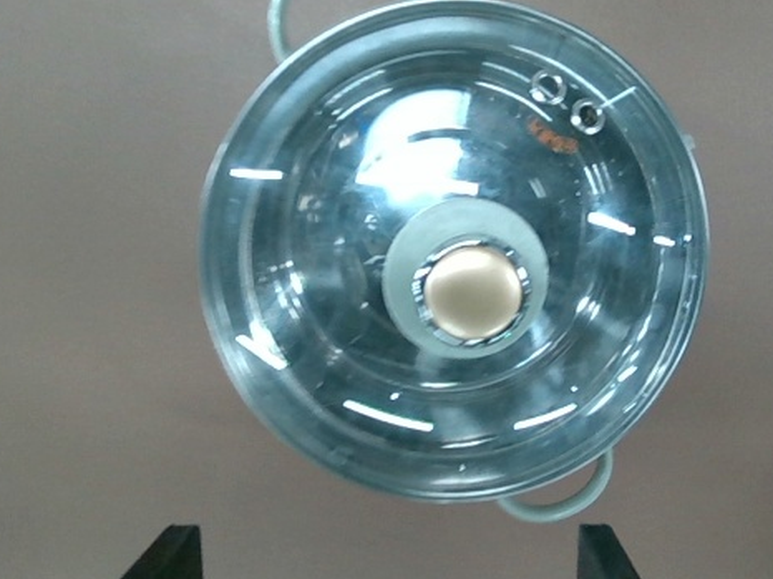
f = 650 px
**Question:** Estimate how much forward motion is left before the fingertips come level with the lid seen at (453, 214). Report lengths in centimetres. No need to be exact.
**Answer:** ~11 cm

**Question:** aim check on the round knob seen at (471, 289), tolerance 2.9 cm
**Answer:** Nope

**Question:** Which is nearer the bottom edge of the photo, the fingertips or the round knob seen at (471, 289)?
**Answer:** The fingertips

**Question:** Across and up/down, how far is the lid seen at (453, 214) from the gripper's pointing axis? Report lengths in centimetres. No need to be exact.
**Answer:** Right 2 cm and up 9 cm

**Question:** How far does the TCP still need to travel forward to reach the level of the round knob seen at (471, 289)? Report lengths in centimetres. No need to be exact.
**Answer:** ~9 cm

